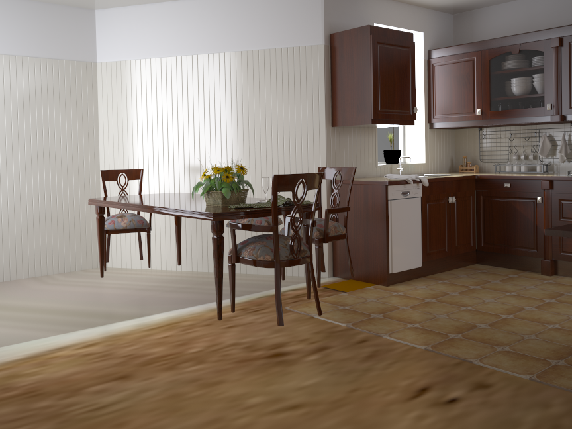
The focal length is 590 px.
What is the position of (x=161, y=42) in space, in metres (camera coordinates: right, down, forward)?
(-1.13, -1.56, 5.21)

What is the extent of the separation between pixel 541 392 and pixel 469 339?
2.28ft

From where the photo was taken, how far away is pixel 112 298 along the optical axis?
437 cm

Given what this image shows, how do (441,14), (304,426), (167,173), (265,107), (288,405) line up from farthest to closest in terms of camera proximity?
1. (441,14)
2. (167,173)
3. (265,107)
4. (288,405)
5. (304,426)

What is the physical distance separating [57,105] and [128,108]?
0.62 m

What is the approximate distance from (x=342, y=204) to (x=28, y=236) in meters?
2.77

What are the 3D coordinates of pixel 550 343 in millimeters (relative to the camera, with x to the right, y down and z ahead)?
(1406, 681, 3208)

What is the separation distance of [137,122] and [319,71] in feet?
5.84

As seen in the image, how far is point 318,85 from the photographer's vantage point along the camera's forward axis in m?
4.83

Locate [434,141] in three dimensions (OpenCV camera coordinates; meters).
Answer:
(1.49, -0.73, 5.85)

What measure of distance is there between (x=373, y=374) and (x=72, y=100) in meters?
3.87

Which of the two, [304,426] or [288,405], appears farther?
[288,405]

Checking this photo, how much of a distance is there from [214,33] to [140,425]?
3.64m

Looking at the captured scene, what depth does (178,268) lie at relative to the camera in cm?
538

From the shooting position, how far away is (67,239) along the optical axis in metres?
5.37

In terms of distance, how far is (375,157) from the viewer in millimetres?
5278

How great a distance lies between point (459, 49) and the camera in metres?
5.44

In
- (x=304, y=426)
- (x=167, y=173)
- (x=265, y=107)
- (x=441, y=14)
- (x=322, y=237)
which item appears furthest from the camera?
(x=441, y=14)

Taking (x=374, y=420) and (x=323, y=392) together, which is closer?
(x=374, y=420)

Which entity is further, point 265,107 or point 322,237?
point 265,107

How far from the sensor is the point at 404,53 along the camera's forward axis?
4758mm

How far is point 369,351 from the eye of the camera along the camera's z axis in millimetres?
3153

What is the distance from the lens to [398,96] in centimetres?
474
